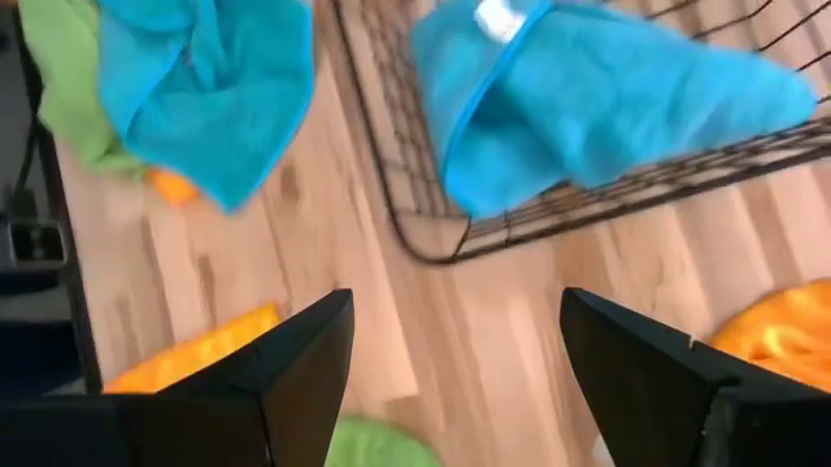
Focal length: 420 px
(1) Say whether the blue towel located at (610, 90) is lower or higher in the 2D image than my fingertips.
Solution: higher
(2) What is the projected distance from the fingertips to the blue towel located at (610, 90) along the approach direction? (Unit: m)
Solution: roughly 0.191 meters
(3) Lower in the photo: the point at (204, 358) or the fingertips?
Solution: the point at (204, 358)
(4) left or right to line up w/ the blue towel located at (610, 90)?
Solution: right
